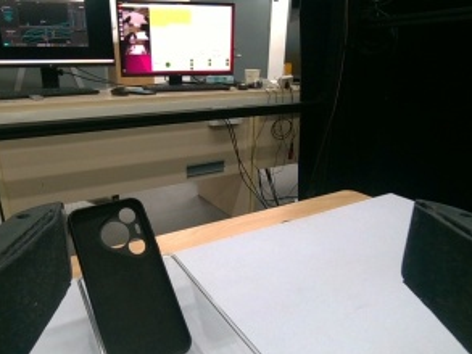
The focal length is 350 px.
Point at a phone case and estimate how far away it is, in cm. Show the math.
Position in the image: (132, 290)
Edge pixels: (88, 300), (166, 272)
Size in pixels = √((166 − 88)² + (300 − 272)²) = 83 px
Actual size ≈ 7.8 cm
Distance from the camera = focal length × actual size / size in pixels = 350 × 7.8 / 83 = 32.9 cm
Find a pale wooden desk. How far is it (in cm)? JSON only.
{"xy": [123, 153], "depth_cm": 150.2}
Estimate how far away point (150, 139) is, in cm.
153.9
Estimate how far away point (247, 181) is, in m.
1.84
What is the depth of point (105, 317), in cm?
32.0
